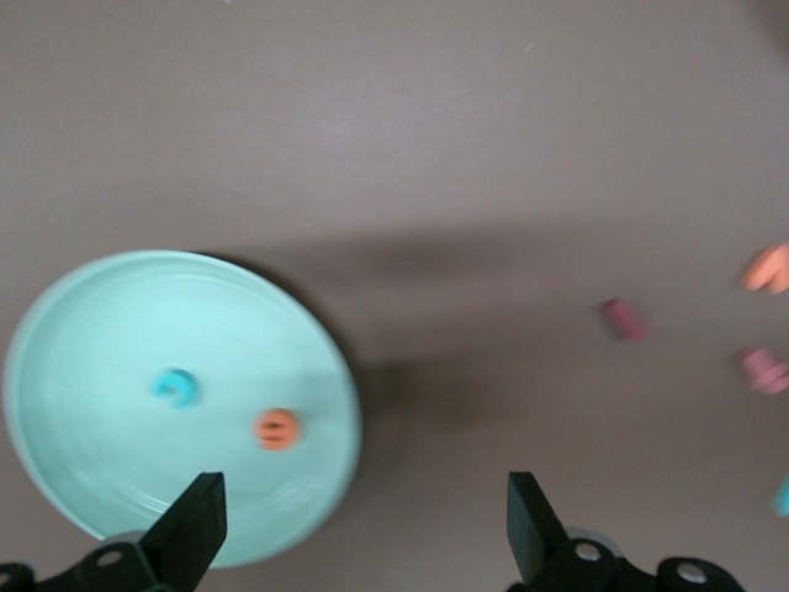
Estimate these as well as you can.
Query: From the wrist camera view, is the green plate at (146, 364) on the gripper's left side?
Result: yes
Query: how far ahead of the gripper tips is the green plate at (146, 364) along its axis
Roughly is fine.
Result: about 12 cm
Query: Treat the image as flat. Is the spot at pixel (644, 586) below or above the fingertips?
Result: below
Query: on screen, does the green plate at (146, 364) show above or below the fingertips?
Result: above
